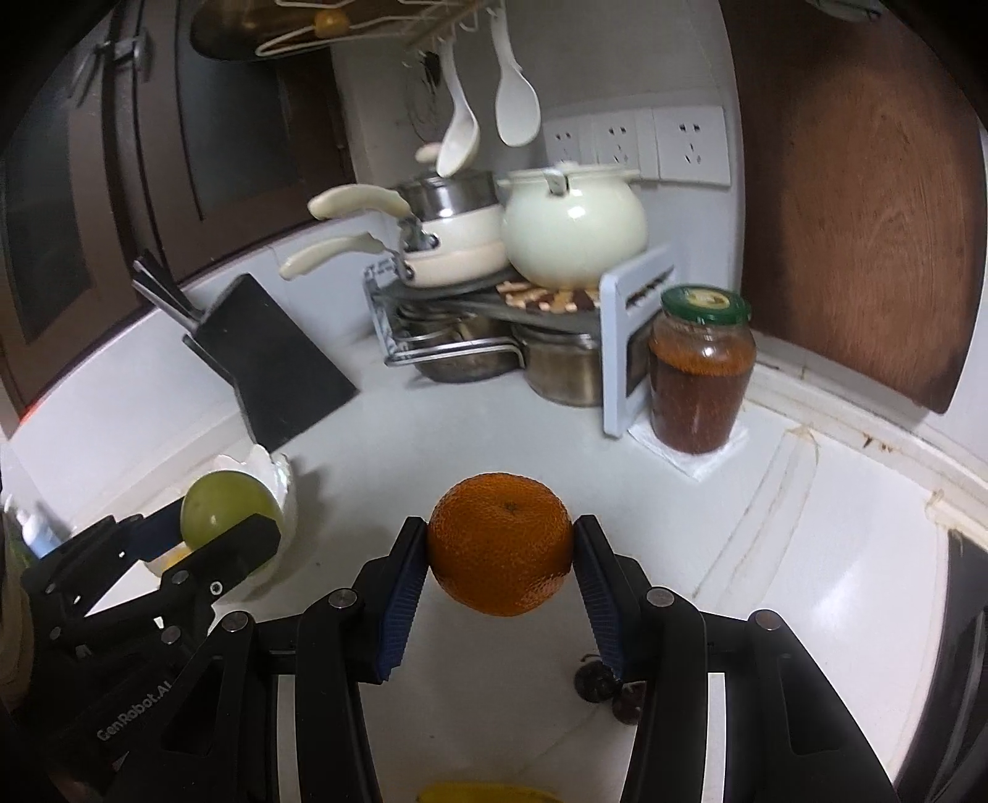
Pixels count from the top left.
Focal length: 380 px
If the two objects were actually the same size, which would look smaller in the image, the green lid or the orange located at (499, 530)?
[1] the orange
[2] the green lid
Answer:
2
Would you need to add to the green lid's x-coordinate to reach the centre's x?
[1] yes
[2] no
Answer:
2
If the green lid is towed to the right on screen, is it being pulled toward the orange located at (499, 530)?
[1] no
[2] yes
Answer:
1
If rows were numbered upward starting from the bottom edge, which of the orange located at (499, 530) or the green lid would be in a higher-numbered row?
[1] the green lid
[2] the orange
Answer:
1
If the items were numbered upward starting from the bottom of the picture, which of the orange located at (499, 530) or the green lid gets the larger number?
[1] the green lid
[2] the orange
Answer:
1
